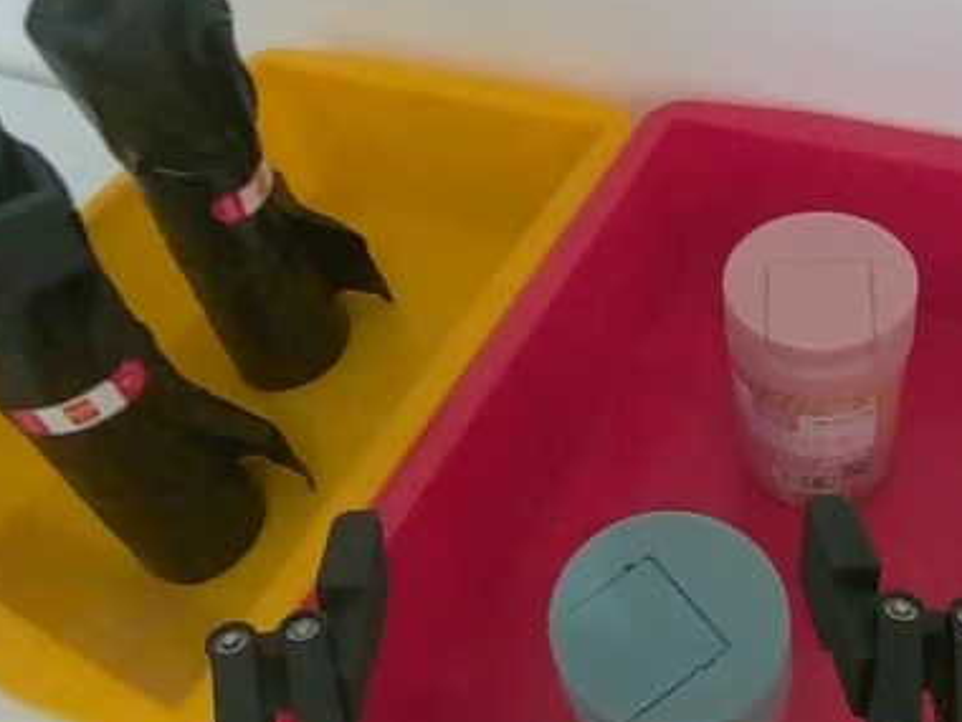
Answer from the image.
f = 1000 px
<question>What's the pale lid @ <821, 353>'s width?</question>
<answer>4.8 centimetres</answer>
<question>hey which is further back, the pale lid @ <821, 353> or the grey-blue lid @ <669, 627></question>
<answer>the pale lid</answer>
